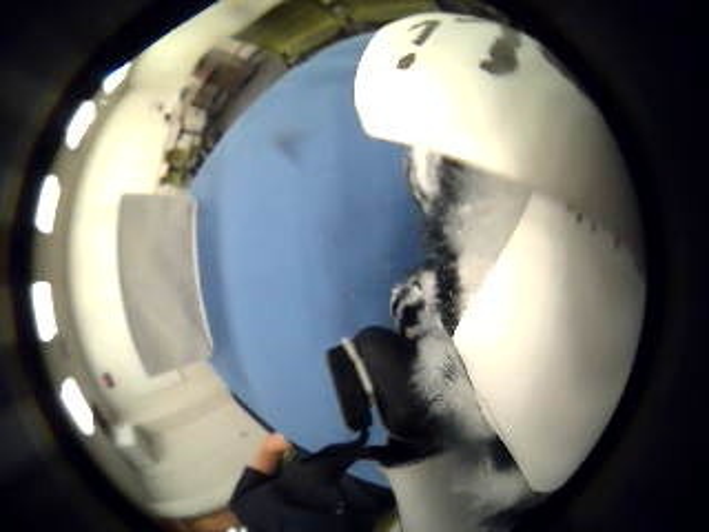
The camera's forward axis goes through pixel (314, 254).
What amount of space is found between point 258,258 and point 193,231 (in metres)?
0.192

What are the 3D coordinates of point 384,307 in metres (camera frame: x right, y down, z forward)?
(0.041, 0.031, 0.096)

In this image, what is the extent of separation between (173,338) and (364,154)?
355mm

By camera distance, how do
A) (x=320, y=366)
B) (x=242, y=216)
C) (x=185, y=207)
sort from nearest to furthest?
1. (x=320, y=366)
2. (x=242, y=216)
3. (x=185, y=207)

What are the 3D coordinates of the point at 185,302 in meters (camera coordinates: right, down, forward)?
(-0.219, 0.081, 0.239)

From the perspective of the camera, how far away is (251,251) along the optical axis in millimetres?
167

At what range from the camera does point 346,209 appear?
106mm

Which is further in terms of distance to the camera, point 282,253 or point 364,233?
point 282,253

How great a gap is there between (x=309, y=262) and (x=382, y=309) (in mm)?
60

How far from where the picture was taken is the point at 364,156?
0.097 meters

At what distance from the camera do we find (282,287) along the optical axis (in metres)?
0.143

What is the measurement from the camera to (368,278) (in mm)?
101

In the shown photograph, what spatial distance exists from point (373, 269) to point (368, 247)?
0.044ft

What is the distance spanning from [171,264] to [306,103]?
29.5 centimetres

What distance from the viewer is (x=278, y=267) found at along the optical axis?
0.476 feet

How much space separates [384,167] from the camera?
0.296 feet

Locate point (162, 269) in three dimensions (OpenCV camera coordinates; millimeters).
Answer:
(-246, 24, 219)

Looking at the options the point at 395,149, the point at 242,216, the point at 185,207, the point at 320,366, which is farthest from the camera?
the point at 185,207

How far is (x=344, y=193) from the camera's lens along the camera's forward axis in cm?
10.6

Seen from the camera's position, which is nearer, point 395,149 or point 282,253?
point 395,149

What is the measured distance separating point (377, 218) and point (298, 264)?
0.068 m

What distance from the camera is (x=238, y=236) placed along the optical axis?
181 millimetres

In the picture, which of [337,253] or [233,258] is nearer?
[337,253]
